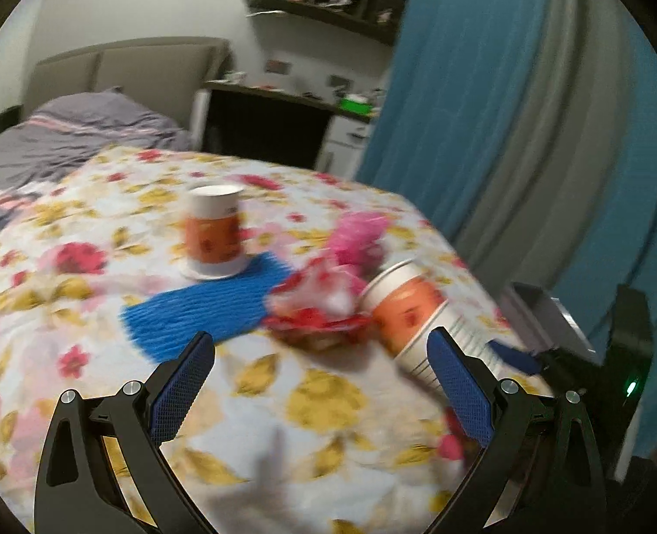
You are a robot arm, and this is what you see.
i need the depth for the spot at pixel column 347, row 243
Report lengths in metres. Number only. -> 0.291
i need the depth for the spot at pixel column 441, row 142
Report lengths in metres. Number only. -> 0.757
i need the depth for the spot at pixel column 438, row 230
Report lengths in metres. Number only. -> 0.715
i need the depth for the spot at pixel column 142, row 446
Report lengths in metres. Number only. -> 0.042
